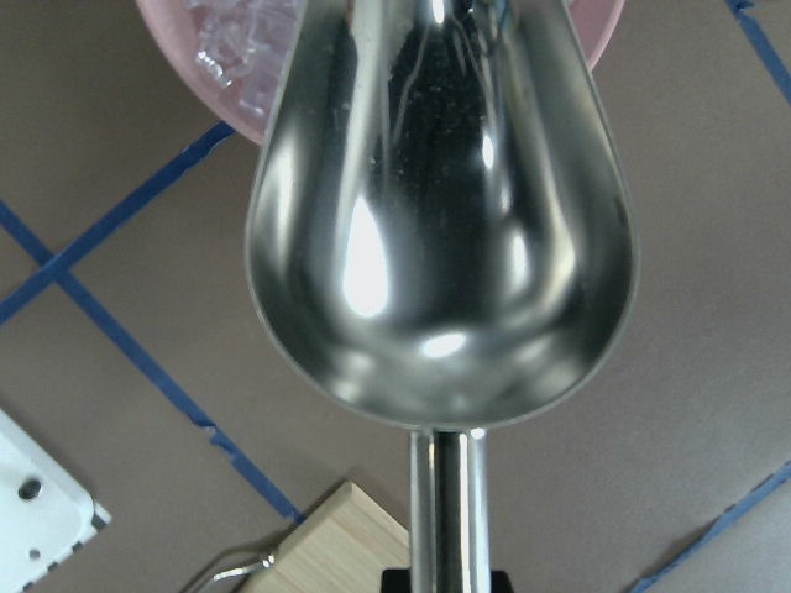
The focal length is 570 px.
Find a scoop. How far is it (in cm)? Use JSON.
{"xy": [440, 253], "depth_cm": 11.3}
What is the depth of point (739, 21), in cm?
33.1
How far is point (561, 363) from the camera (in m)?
0.12
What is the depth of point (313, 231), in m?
0.12
